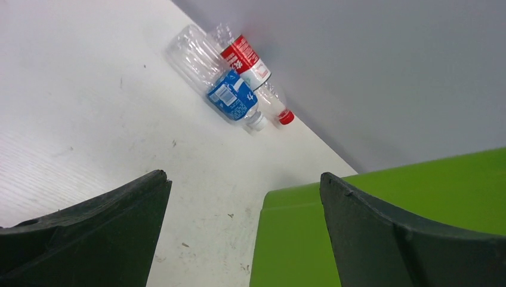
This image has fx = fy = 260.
depth of the cap at (287, 116):
0.552 metres
camera proximity the tall lime-green plastic bin vs the plastic bottle at (196, 59):
the tall lime-green plastic bin
true length of the plastic bottle at (196, 59):
0.222 metres
the plastic bottle at (196, 59) width (real):
0.071 metres
